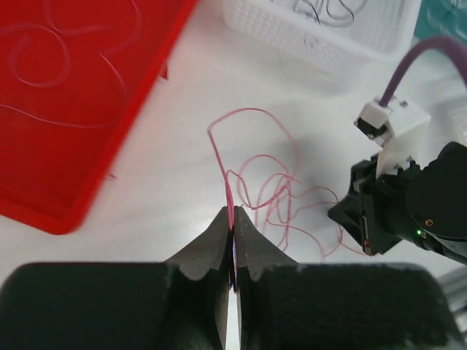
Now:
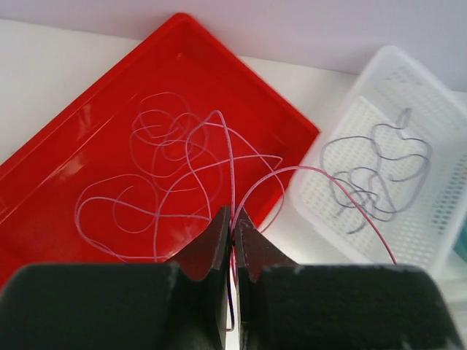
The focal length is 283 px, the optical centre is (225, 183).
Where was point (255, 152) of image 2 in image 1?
out of view
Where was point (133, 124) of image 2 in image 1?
out of view
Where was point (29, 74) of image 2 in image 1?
out of view
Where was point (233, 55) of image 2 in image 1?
out of view
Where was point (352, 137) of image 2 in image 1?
out of view
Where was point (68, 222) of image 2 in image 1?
out of view
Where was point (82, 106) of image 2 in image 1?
out of view
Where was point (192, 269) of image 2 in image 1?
on the gripper
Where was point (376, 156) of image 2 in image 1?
out of view
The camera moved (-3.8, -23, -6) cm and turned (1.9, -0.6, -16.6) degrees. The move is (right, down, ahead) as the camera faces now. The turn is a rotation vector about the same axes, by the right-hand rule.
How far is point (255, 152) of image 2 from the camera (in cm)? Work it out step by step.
Match in image 1: out of view, so can't triangulate
Depth ≈ 48.8 cm
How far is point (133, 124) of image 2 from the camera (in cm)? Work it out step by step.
Match in image 1: out of view, so can't triangulate
Depth ≈ 45.5 cm
